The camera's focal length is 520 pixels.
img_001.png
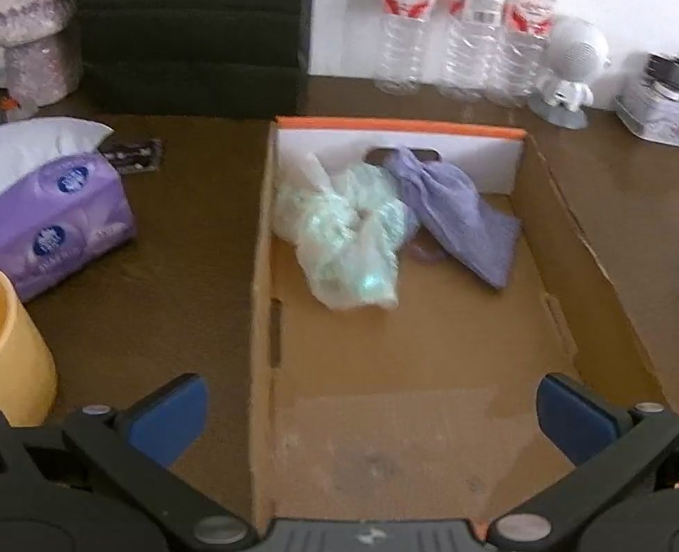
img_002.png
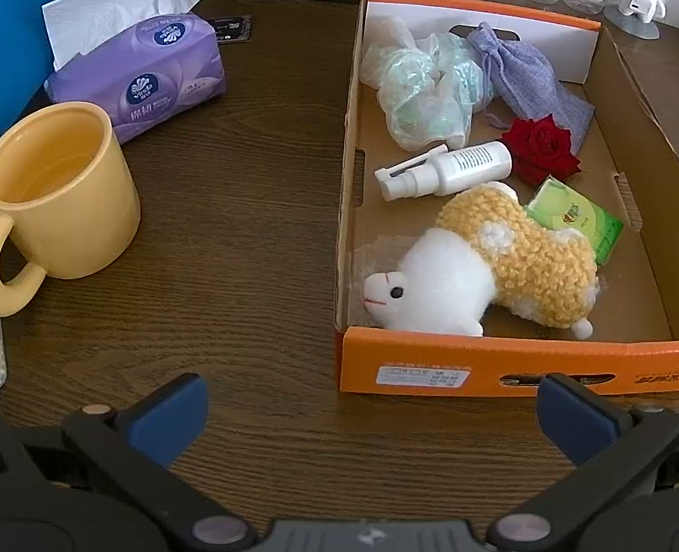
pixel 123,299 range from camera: 307 mm
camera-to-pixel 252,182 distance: 361 mm
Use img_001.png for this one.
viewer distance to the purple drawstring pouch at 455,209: 386 mm
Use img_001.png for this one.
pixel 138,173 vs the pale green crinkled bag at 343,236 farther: pixel 138,173
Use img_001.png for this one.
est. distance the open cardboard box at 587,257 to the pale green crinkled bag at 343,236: 170 mm
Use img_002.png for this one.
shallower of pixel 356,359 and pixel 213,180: pixel 356,359
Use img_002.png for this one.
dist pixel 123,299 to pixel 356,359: 165 mm
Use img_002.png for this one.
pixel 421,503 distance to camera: 242 mm
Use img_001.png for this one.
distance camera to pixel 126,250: 393 mm
